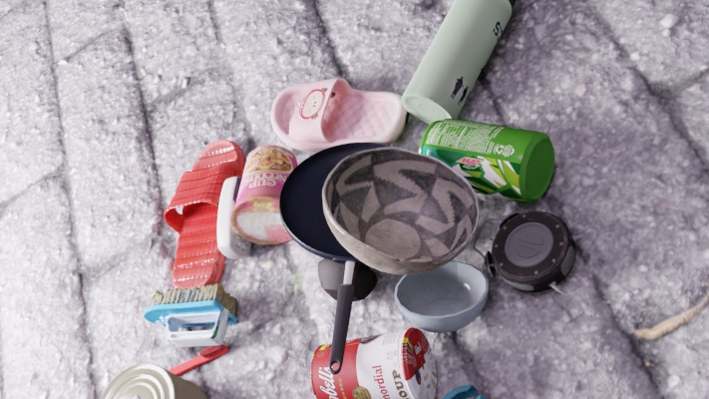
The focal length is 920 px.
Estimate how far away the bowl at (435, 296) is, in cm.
103.7
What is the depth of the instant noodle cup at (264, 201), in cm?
122.4
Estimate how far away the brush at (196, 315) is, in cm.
121.3
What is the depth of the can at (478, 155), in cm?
108.5
